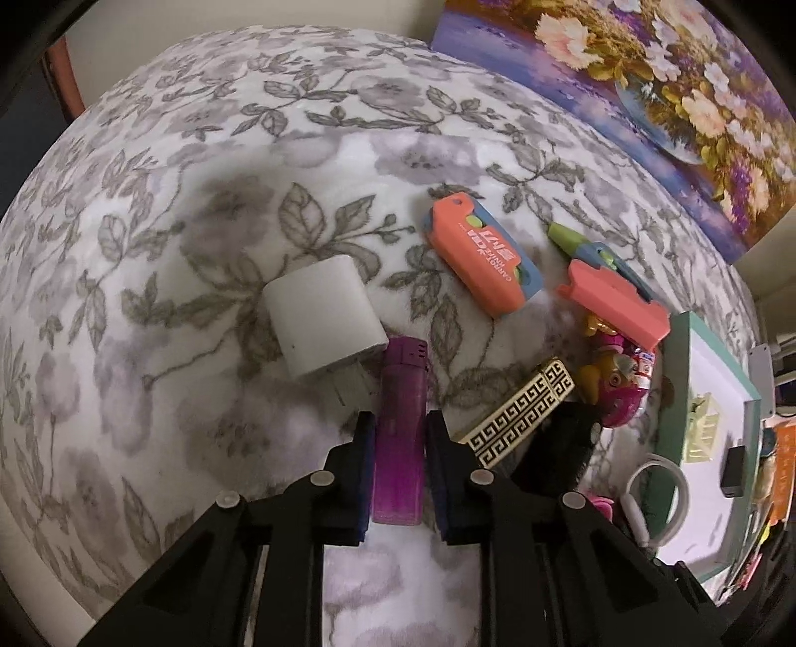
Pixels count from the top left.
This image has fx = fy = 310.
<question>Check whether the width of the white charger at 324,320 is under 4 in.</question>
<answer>Yes.</answer>
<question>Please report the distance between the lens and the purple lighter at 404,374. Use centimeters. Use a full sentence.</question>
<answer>Along the camera's viewing axis, the purple lighter at 404,374 is 12.8 cm out.</answer>
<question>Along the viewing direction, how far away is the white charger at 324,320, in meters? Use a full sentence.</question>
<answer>In this image, the depth of the white charger at 324,320 is roughly 0.116 m.</answer>
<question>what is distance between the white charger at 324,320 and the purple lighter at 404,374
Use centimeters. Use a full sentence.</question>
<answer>A straight line from the white charger at 324,320 to the purple lighter at 404,374 would be 4.0 cm long.</answer>
